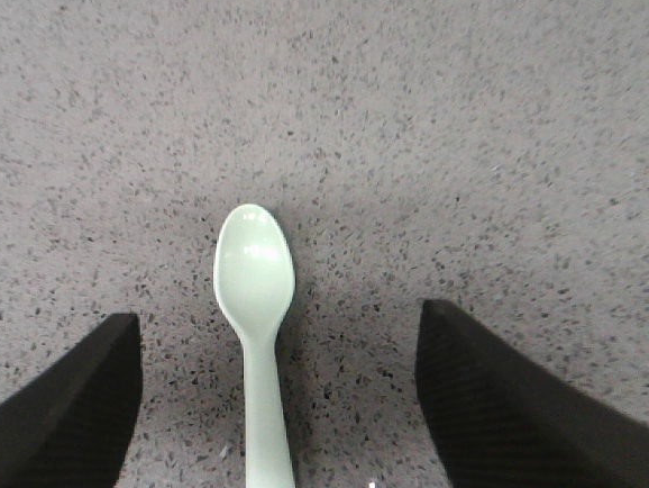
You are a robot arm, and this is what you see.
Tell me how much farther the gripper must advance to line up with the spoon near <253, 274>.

Roughly 10.1 centimetres.

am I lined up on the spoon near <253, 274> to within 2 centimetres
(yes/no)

No.

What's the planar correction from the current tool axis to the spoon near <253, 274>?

Left by 0.8 centimetres; down by 3.9 centimetres.

